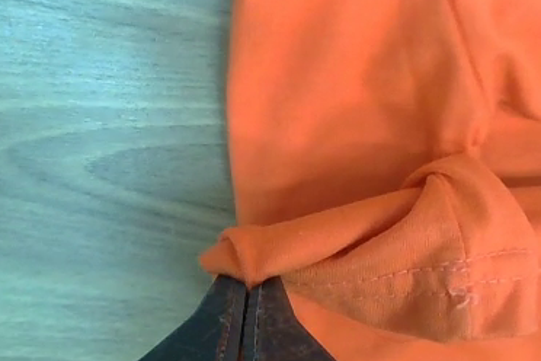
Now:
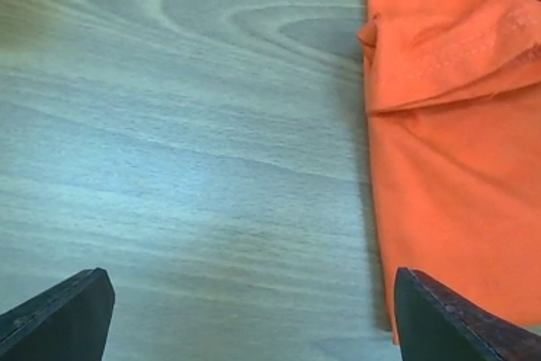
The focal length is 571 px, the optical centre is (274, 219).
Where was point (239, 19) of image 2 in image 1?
[18, 156]
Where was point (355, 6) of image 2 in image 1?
[211, 123]
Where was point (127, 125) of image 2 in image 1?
out of view
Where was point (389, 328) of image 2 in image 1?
out of view
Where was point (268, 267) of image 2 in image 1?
out of view
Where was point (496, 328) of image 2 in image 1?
on the gripper
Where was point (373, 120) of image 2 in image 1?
hidden
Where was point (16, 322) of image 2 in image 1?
on the gripper
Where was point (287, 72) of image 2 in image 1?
[104, 233]
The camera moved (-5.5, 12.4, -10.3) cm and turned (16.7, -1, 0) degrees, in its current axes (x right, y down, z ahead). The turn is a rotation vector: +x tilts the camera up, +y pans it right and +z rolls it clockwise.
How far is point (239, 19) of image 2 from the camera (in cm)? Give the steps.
In image 1: (18, 156)
Lens distortion: small
Corrected for the turn = (18, 156) rotated by (-16.7, 1, 0) degrees = (27, 324)
Parallax in y = 324 - 19 = 305 px
Pixels from centre = 324 - 219 = 105 px
Depth = (focal length * move down - pixels from centre * move ahead) / parallax = (571 * 12.4 - 105 * (-10.3)) / 305 = (7080.4 - (-1081.5)) / 305 = 8161.9 / 305 = 26.8 cm
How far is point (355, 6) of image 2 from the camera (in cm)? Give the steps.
In image 1: (211, 123)
Lens distortion: small
Corrected for the turn = (211, 123) rotated by (-16.7, 1, 0) degrees = (221, 291)
Parallax in y = 291 - 6 = 285 px
Pixels from centre = 291 - 219 = 72 px
Depth = (focal length * move down - pixels from centre * move ahead) / parallax = (571 * 12.4 - 72 * (-10.3)) / 285 = (7080.4 - (-741.6)) / 285 = 7822 / 285 = 27.4 cm
